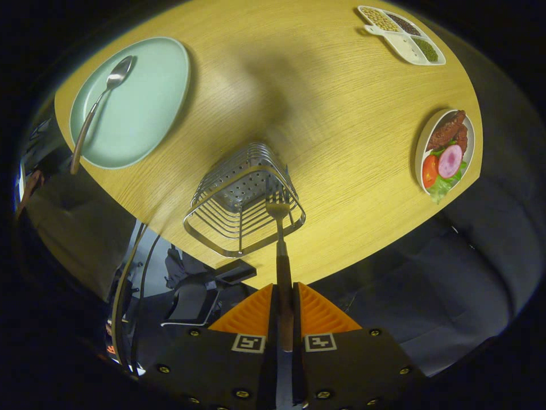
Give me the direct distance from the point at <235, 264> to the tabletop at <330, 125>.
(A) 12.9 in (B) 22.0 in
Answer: (A) 12.9 in
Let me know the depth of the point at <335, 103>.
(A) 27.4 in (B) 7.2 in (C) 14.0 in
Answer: (B) 7.2 in
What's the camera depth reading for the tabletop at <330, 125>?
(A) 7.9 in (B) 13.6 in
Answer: (A) 7.9 in
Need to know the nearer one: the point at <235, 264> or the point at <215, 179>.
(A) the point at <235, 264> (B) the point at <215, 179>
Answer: (B) the point at <215, 179>
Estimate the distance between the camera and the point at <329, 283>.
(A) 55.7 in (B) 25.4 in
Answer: (B) 25.4 in
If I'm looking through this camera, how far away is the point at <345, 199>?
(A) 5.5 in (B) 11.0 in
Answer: (B) 11.0 in
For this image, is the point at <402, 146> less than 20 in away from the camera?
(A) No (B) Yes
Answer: (B) Yes
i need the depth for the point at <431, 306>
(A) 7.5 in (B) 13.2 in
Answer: (B) 13.2 in
